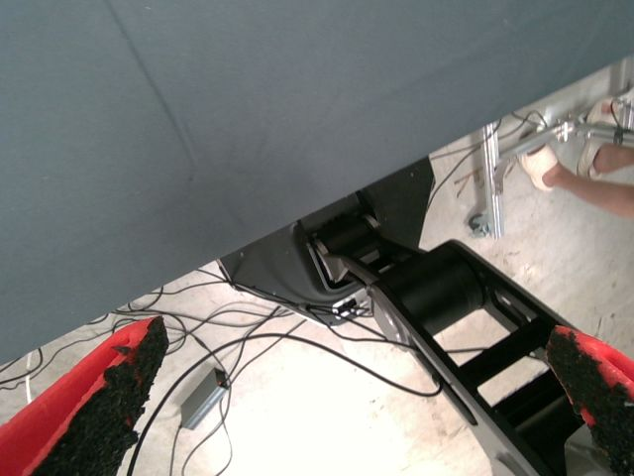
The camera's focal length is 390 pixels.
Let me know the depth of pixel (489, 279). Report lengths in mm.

About 580 millimetres

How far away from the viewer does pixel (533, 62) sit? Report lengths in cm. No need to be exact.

About 35 centimetres

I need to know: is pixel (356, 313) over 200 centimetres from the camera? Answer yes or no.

No

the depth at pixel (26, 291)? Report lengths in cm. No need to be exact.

About 26 centimetres

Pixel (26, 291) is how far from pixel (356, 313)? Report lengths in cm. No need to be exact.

About 85 centimetres

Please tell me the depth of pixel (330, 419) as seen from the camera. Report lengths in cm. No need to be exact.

About 162 centimetres

